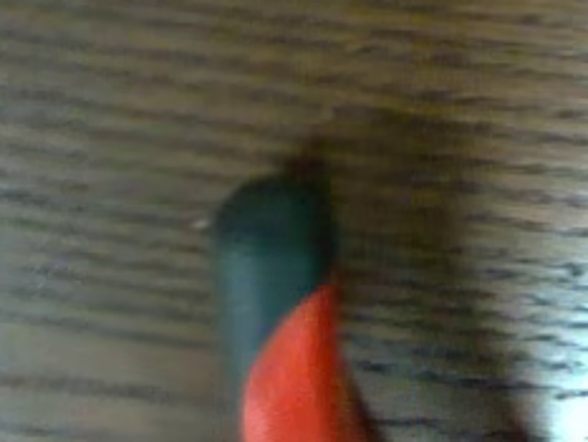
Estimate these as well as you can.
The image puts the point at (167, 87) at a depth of 3.1 in.
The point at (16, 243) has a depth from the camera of 3.4 in.
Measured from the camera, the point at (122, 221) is 3.3 in away.
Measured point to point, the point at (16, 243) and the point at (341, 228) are 1.3 in apart.
